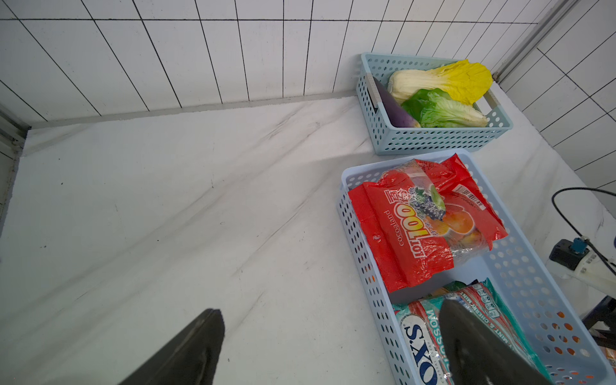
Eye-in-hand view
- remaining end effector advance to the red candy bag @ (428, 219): 15.4 cm
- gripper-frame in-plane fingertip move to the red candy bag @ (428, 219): right by 13.0 cm and down by 5.4 cm
